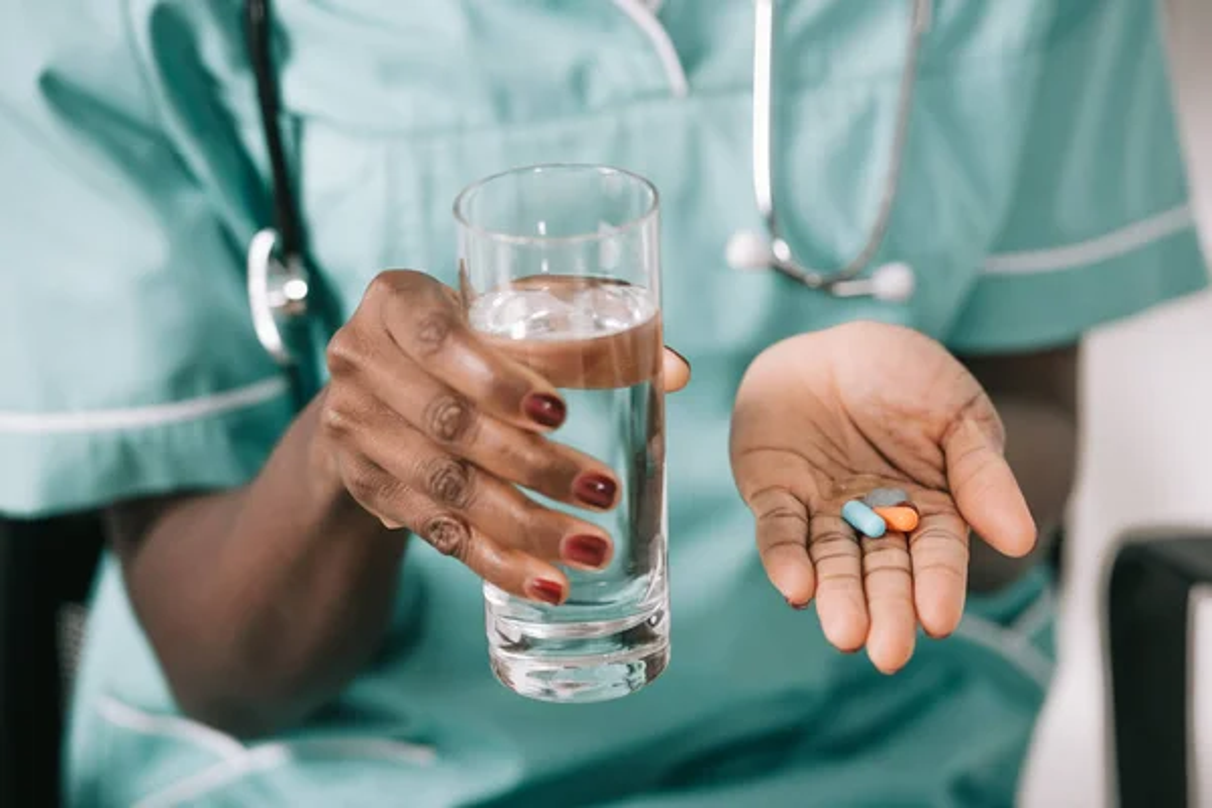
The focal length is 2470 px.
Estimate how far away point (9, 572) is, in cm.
97.6
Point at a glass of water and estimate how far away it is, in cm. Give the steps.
Position in the image: (613, 392)
Edges: (560, 166), (600, 699)
Size in pixels = sqrt((600 - 560)^2 + (699 - 166)^2) = 534 px
Physical size: about 14.0 cm
Depth = focal length * physical size / size in pixels = 2470 * 14.0 / 534 = 64.8 cm
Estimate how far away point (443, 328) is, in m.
0.627
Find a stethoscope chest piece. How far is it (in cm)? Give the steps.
Position in the image: (275, 295)
Edges: (267, 229), (283, 364)
Size in pixels = sqrt((283 - 267)^2 + (364 - 229)^2) = 136 px
Physical size: about 4.8 cm
Depth = focal length * physical size / size in pixels = 2470 * 4.8 / 136 = 87.2 cm
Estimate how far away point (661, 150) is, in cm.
87.8
